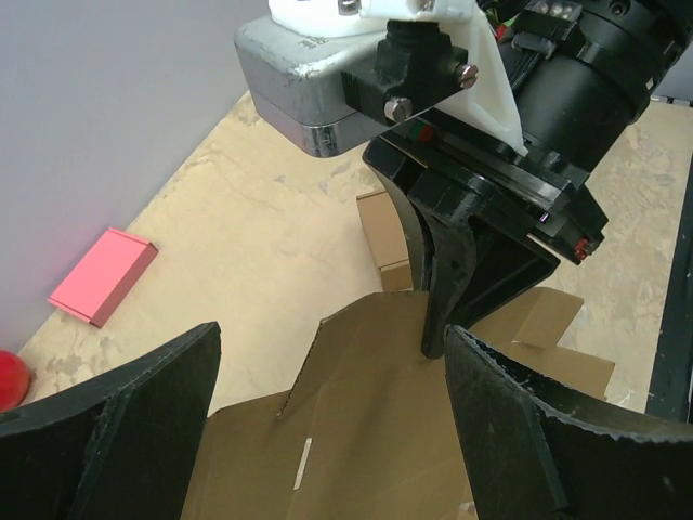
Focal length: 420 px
the cardboard seen at 368,423 distance from lens: 21.1 cm
distance between the surface at 430,82 and the cardboard seen at 368,423: 16.7 cm
closer to viewer the surface at 644,260 vs the surface at 519,494: the surface at 519,494
the surface at 430,82 camera depth: 9.6 cm
farther from lens, the surface at 30,108 or the surface at 450,504: the surface at 30,108
